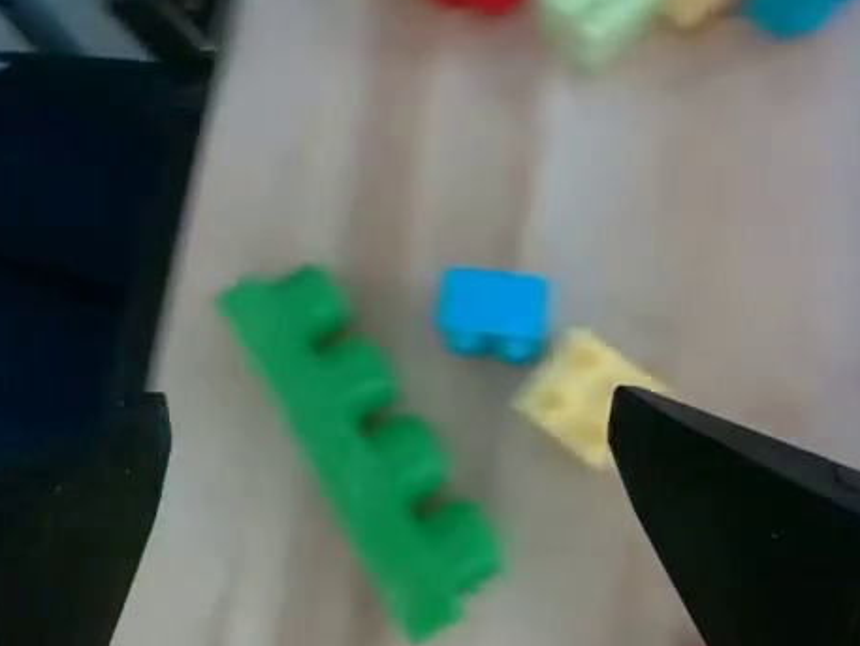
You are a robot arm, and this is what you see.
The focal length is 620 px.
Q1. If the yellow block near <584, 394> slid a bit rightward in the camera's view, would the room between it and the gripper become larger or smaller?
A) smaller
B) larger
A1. B

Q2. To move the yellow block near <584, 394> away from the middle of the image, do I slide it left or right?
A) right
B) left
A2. A

